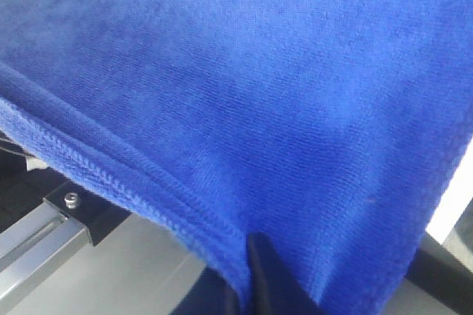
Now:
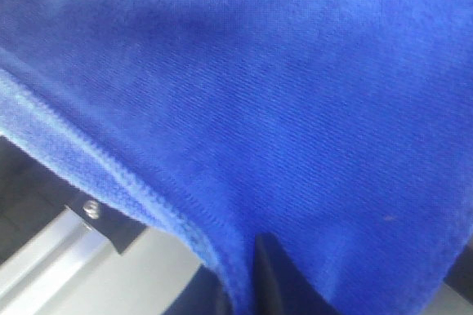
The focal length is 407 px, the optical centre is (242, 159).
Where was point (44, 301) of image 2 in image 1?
[17, 286]
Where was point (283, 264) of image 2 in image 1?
on the gripper
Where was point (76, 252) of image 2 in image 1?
[49, 242]
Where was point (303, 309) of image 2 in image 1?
on the gripper
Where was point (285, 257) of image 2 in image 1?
on the gripper
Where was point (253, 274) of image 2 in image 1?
on the gripper
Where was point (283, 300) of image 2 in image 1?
on the gripper
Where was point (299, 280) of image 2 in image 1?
on the gripper
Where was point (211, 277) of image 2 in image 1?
on the gripper
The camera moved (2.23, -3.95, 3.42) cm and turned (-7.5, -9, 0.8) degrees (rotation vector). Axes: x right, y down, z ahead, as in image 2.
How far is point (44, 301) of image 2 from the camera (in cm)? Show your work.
Same point in image 1: (17, 286)
Lens distortion: small
Corrected for the turn = (17, 286) rotated by (7.5, 9, -0.8) degrees = (101, 225)
Parallax in y = 225 − 301 = -76 px
Pixels from centre = 225 − 159 = 66 px
Depth = (focal length × move down − pixels from centre × move ahead) ÷ parallax = (407 × (-3.95) − 66 × 3.42) ÷ (-76) = (-1607.65 − 225.72) ÷ (-76) = -1833.37 ÷ (-76) = 24.1 cm
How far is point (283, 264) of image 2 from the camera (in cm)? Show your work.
Same point in image 1: it moves with the camera, so can't triangulate
Depth by eye ≈ 9.7 cm
